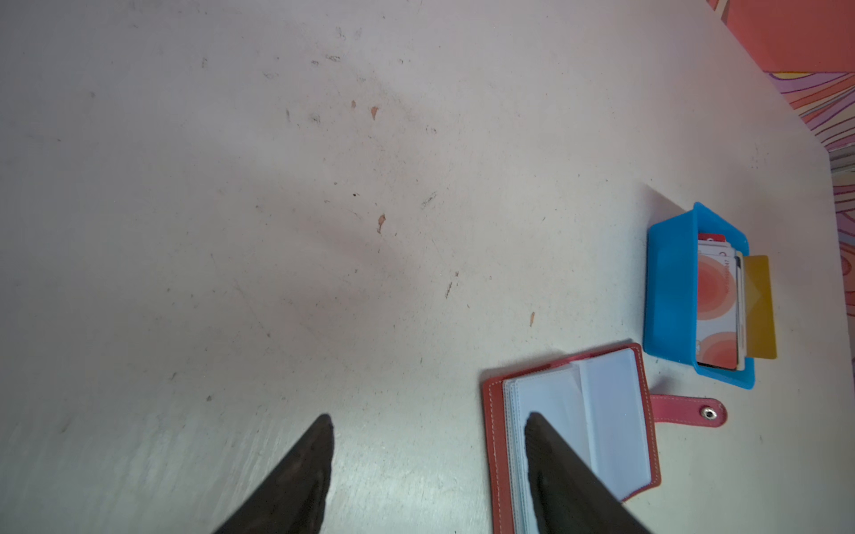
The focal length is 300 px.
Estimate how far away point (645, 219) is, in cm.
28.4
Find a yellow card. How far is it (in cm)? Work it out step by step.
Pixel: (762, 305)
Edges: (759, 255), (762, 358)
Size in the image = sqrt((762 - 759)^2 + (358 - 255)^2) = 103 px
Physical size ≈ 8.3 cm
Distance = focal length * physical size / size in the image = 300 * 8.3 / 103 = 24.2 cm
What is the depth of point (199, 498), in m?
0.124
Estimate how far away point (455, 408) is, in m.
0.178
